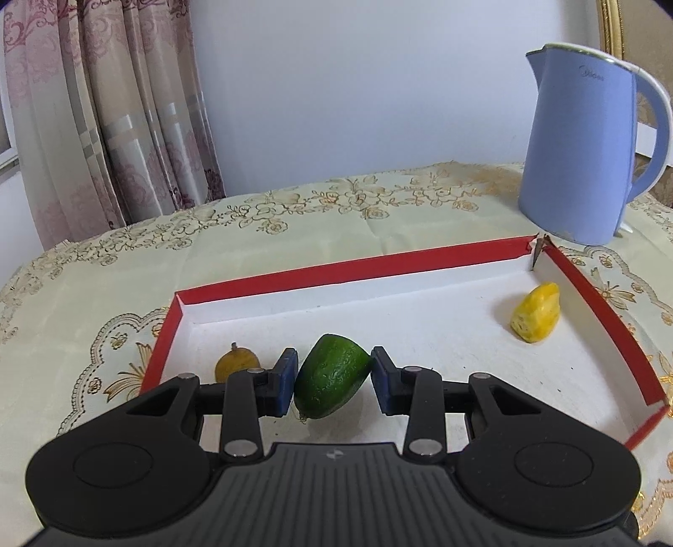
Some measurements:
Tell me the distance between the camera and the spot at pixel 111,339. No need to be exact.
24 centimeters.
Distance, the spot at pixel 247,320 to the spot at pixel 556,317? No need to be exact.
24 centimeters.
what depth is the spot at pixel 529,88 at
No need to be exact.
71 centimeters.
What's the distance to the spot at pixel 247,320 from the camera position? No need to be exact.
24 centimeters.
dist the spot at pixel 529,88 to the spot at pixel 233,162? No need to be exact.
108 centimeters.
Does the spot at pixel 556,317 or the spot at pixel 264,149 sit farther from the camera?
The spot at pixel 264,149.
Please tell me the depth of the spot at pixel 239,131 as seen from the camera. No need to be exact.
102 centimeters.
